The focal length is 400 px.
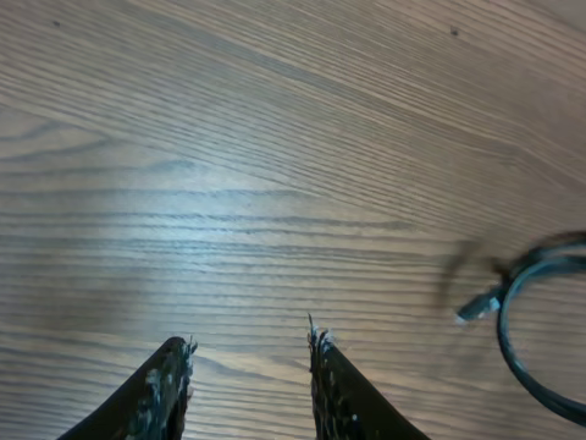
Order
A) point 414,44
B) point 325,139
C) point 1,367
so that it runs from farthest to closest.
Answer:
1. point 414,44
2. point 325,139
3. point 1,367

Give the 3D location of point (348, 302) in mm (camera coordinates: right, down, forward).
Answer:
(42, 63, 309)

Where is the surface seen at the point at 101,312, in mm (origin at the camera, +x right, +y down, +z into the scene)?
(-116, 56, 232)

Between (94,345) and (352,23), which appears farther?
(352,23)

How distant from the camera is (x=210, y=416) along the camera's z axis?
258mm

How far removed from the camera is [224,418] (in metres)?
0.261

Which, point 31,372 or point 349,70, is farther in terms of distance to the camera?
point 349,70

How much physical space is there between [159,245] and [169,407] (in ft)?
0.613

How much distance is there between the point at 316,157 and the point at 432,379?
20.9 cm

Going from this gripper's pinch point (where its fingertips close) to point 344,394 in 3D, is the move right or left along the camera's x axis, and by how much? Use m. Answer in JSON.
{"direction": "right", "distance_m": 0.019}

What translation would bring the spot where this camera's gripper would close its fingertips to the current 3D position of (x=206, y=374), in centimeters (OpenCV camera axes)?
(-4.7, 6.8, 16.3)

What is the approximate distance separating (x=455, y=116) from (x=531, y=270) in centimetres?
16.7

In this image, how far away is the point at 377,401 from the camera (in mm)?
67

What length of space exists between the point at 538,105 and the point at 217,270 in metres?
0.367

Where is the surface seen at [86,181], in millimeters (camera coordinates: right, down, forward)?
(-127, -24, 232)

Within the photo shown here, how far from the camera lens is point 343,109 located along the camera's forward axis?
0.317 m

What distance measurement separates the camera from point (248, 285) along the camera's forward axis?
274 millimetres

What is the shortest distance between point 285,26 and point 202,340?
23.5 centimetres

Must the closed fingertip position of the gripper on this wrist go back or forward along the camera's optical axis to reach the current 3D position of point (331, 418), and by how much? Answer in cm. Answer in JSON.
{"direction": "back", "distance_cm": 1.8}

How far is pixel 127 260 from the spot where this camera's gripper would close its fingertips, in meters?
0.173

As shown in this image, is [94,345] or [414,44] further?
[414,44]

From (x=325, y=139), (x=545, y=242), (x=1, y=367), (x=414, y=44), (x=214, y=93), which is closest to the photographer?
(x=1, y=367)

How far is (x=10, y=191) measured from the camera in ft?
0.700

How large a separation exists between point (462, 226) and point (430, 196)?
0.143 ft

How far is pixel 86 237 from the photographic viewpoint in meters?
0.230

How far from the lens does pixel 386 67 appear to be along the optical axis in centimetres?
33.8

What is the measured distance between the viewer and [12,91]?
217 mm
